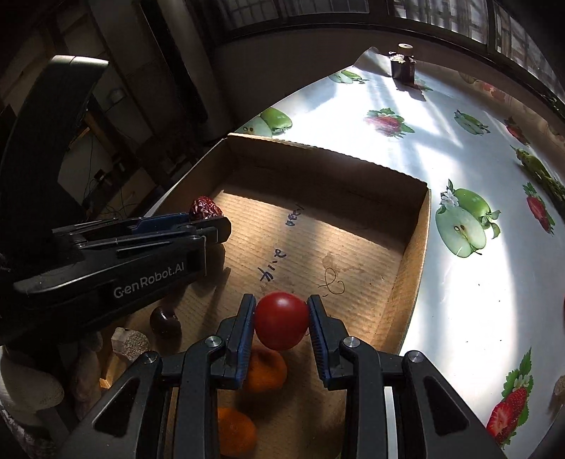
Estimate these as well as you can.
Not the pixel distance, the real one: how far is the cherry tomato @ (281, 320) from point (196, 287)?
10 cm
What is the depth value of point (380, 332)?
12 cm
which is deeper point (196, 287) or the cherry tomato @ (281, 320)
point (196, 287)
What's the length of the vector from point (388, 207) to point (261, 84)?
167 cm
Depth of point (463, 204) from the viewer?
16 cm
